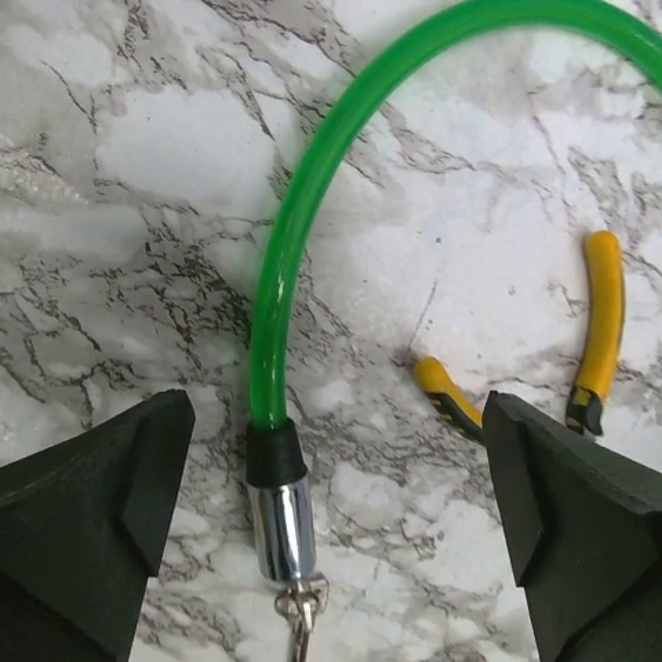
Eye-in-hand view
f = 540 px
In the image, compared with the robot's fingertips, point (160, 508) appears lower.
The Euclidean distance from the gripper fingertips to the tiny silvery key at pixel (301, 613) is 12.1 cm.
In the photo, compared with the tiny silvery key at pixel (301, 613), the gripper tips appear higher.
